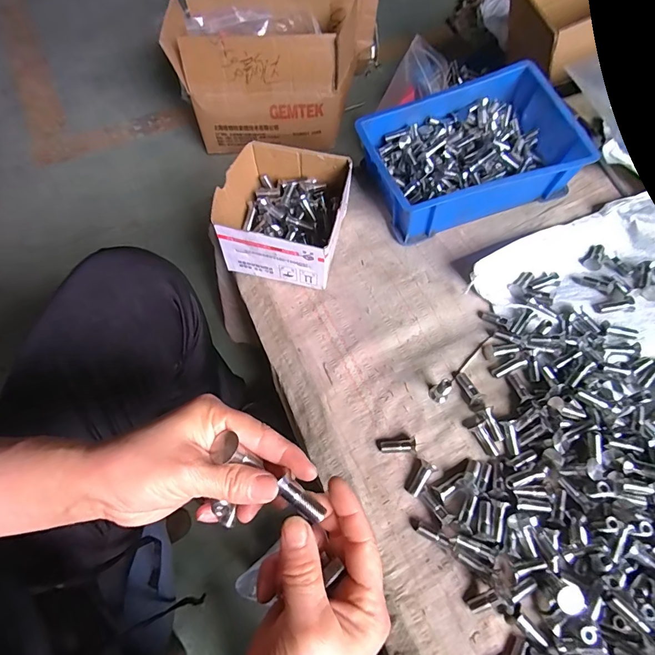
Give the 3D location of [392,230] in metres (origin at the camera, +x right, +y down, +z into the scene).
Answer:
(0.089, -0.133, 0.546)

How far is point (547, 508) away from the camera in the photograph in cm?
37.0

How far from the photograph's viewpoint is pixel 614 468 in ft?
1.240

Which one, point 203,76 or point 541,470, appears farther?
point 203,76

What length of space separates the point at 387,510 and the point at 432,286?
26.6 cm

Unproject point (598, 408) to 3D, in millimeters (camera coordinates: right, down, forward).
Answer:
(269, 81, 395)

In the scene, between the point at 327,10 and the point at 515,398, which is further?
the point at 327,10

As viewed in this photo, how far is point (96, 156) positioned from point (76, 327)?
970mm

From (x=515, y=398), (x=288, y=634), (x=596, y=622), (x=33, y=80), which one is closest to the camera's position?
(x=288, y=634)

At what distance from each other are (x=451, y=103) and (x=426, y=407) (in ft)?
1.355

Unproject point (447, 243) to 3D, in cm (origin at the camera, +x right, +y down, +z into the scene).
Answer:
(15.9, -11.2, 52.9)

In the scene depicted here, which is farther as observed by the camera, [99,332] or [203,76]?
[203,76]

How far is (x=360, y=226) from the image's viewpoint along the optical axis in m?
0.550

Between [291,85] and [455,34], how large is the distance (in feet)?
2.656

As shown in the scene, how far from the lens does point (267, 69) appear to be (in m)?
0.908

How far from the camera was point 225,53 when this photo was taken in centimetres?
87.3

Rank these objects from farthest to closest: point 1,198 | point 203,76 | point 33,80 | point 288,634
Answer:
point 33,80
point 1,198
point 203,76
point 288,634

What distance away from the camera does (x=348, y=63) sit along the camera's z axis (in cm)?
97.4

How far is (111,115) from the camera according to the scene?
3.989 ft

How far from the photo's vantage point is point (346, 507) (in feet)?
0.797

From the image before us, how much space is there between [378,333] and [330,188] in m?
0.204

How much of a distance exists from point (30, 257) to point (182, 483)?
0.972m

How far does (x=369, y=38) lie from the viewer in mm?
1109
